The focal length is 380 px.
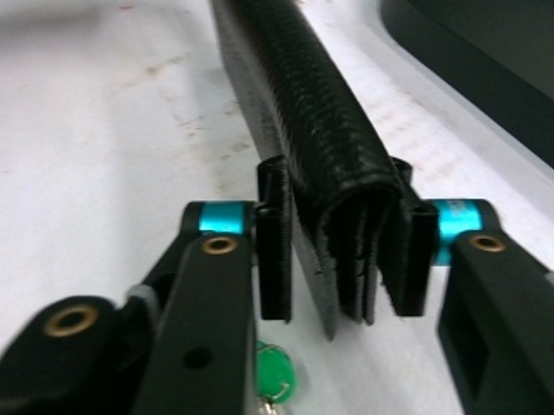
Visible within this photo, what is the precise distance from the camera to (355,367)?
135mm

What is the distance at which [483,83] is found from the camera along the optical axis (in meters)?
0.185

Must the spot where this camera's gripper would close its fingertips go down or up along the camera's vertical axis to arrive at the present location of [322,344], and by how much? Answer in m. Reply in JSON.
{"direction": "down", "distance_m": 0.045}

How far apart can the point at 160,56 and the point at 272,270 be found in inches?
8.75

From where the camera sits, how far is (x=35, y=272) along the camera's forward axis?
0.176m

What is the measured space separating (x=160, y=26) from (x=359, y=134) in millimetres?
244

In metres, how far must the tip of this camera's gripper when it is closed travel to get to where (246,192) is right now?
0.081

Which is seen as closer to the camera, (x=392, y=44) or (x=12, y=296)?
(x=12, y=296)

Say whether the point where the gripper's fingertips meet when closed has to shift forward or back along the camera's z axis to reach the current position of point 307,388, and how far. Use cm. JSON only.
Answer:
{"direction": "forward", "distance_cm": 2.1}

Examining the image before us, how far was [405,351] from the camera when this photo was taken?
0.135m

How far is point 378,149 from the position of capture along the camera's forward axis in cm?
9.2

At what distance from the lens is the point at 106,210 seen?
0.626ft

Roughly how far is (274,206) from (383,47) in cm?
19.2

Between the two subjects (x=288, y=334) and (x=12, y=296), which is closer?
(x=288, y=334)

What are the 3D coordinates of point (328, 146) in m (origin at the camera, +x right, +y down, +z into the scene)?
(0.013, -0.015, 0.094)

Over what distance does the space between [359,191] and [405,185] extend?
13 millimetres

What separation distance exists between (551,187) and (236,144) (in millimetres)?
155

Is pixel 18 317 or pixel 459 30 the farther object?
pixel 459 30

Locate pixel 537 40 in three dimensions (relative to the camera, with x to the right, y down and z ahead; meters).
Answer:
(0.141, -0.090, 0.193)

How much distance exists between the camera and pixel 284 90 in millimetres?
114

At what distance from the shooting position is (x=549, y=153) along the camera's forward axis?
166mm

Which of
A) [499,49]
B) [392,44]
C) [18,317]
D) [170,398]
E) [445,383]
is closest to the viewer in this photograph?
[170,398]

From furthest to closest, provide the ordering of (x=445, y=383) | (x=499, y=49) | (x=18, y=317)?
(x=499, y=49) → (x=18, y=317) → (x=445, y=383)

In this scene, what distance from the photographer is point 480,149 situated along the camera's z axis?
0.594ft

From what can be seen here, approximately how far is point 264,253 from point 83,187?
5.93 inches

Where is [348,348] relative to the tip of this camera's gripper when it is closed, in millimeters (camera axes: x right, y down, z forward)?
(11, 46, 27)

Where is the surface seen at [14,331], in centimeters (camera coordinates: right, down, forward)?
(-10.8, 5.1, 16.1)
